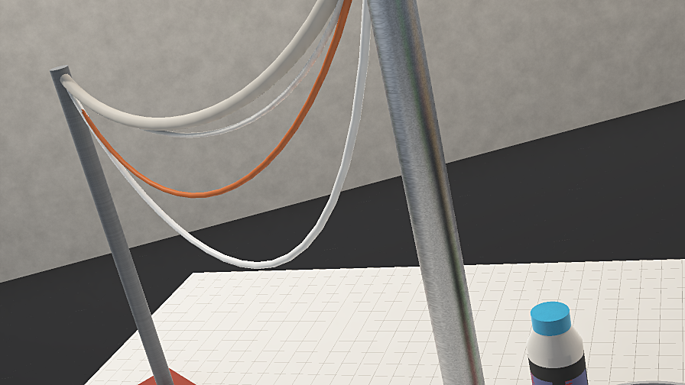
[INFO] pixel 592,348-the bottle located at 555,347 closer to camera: The bottle located at 555,347.
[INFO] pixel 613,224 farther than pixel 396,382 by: 1.761 m.
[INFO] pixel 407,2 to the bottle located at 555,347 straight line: 0.382 m.
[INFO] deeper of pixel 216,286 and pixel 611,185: Pixel 611,185.
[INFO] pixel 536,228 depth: 2.649 m.
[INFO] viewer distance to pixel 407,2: 0.377 m.
